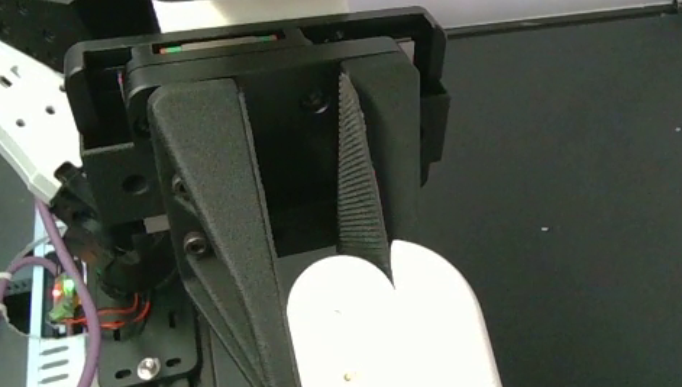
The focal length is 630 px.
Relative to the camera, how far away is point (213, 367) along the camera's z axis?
1.613ft

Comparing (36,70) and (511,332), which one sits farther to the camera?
(511,332)

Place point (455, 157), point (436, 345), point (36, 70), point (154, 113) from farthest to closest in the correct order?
1. point (455, 157)
2. point (36, 70)
3. point (154, 113)
4. point (436, 345)

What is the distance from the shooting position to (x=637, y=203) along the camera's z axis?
0.600 meters

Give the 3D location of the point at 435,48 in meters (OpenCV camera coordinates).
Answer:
(0.028, -0.042, 0.180)

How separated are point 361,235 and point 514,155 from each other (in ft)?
1.676

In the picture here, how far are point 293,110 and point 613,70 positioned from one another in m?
0.664

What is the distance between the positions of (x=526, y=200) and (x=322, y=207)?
0.453 metres

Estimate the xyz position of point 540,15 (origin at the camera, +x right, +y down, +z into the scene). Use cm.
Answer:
(28.2, -25.1, 84.6)

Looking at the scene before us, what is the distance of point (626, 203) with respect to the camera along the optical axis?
1.967ft

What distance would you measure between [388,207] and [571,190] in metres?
0.506

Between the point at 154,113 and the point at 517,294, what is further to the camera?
the point at 517,294

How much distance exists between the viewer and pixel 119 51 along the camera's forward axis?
0.161 meters

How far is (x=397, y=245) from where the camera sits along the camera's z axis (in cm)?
14.0

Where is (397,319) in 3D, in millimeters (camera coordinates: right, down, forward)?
(12, 27, 134)

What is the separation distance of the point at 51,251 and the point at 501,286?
381 millimetres

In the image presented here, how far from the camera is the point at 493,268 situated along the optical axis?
55.1 centimetres

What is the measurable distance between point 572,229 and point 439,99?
0.444m

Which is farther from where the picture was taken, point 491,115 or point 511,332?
point 491,115

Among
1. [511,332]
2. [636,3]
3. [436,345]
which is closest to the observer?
[436,345]

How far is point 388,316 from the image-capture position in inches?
5.30

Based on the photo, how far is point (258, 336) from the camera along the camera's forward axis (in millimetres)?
139

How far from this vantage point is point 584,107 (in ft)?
2.221
